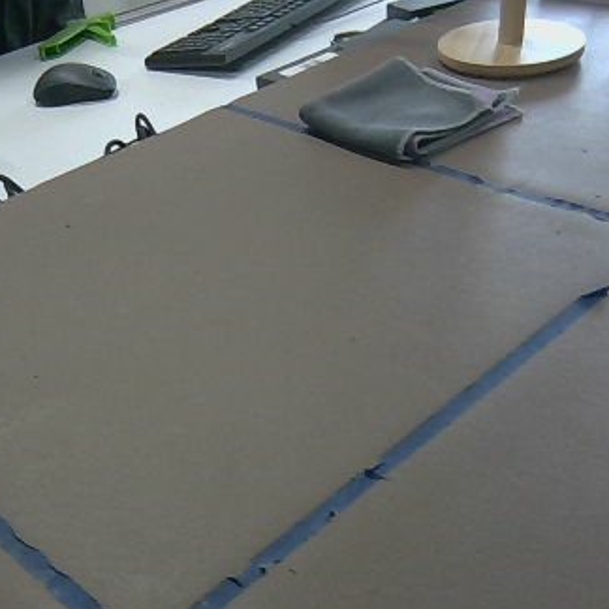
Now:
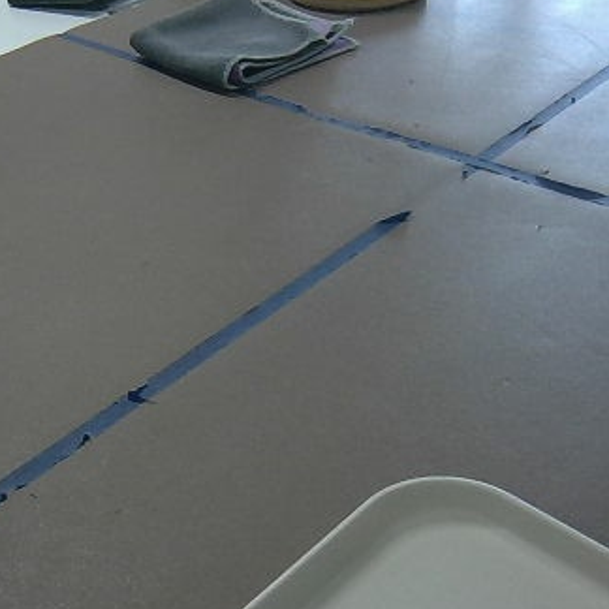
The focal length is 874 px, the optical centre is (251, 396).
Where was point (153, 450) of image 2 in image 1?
[399, 528]
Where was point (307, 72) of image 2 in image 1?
[475, 141]
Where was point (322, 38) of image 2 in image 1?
[489, 107]
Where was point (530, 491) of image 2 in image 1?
out of view
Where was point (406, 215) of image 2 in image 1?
[607, 290]
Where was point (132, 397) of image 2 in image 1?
[368, 474]
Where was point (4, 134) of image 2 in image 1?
[191, 207]
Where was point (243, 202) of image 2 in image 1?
[438, 275]
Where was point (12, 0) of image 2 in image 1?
[149, 64]
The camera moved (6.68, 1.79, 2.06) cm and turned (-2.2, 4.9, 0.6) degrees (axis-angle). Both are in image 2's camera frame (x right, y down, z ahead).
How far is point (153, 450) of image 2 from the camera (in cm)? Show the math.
Same point in image 1: (399, 528)
Lens distortion: small
Without the rotation = (399, 528) rotated by (2.2, -4.9, -0.6) degrees = (324, 491)
Disparity in x = 324 - 153 = 171 px
Pixels from centre = 324 - 251 = 73 px
Depth = (focal length · move right - pixels from centre · move ahead) / disparity = (874 · 6.68 - 73 · 2.06) / 171 = (5838.32 - 150.38) / 171 = 5687.94 / 171 = 33.3 cm
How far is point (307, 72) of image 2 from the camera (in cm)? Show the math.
Same point in image 1: (475, 141)
Lens distortion: small
Without the rotation = (475, 141) rotated by (2.2, -4.9, -0.6) degrees = (396, 107)
Disparity in x = 396 - 307 = 89 px
Pixels from centre = 396 - 251 = 145 px
Depth = (focal length · move right - pixels from centre · move ahead) / disparity = (874 · 6.68 - 145 · 2.06) / 89 = (5838.32 - 298.7) / 89 = 5539.62 / 89 = 62.2 cm
